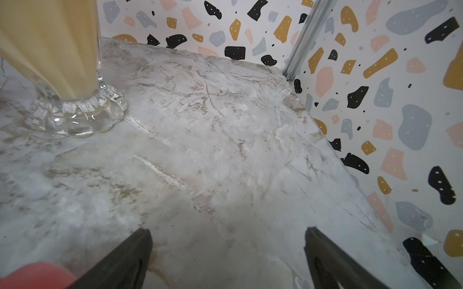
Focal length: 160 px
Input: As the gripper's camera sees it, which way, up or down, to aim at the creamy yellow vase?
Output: up
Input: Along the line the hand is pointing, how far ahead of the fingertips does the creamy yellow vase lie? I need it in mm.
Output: roughly 77 millimeters
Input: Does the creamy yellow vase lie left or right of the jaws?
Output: left
